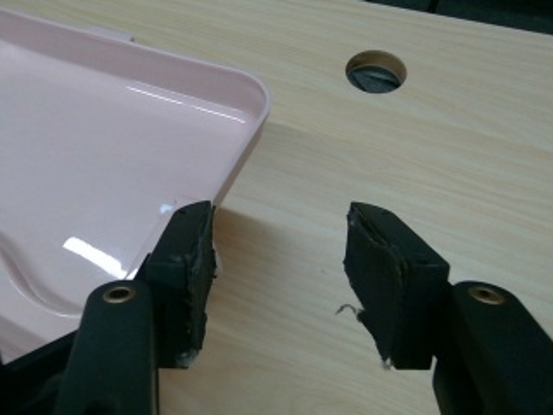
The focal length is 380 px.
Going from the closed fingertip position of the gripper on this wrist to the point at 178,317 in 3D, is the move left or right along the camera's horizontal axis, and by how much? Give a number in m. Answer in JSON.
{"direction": "left", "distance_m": 0.020}

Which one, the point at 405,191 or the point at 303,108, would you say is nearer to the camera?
the point at 405,191

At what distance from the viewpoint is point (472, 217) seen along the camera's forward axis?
0.260 m

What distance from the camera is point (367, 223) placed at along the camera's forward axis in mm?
95

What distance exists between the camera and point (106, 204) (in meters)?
0.184

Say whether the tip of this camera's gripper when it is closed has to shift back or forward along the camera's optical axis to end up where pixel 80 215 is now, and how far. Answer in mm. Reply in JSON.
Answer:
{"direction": "forward", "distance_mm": 69}

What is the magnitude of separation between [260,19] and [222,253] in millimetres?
235

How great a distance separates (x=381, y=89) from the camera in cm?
32.2

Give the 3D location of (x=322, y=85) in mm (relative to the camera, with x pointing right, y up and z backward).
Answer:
(37, 102, -317)

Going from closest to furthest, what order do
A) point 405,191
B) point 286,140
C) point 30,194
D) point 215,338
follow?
point 30,194
point 215,338
point 405,191
point 286,140

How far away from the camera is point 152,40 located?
0.349 metres

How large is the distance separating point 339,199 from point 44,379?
22.7 centimetres

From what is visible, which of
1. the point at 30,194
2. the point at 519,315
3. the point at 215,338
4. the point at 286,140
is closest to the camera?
the point at 519,315

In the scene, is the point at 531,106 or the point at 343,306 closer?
the point at 343,306

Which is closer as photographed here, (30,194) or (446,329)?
(446,329)

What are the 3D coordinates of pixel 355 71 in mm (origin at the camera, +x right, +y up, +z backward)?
(67, 117, -330)

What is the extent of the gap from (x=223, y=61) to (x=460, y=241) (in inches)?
9.45

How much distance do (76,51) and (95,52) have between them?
0.015 m

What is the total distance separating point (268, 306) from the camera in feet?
0.775

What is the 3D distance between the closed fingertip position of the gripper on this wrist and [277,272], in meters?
0.137

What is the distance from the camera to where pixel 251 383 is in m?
0.217

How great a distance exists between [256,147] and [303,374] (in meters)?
0.163

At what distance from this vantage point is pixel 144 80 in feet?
0.706

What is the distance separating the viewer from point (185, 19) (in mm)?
361

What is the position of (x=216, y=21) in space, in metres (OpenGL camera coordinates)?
(-0.058, 0.180, -0.358)

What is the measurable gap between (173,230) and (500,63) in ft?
1.107

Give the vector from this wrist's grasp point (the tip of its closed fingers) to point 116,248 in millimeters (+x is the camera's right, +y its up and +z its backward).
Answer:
(-77, -11, -62)
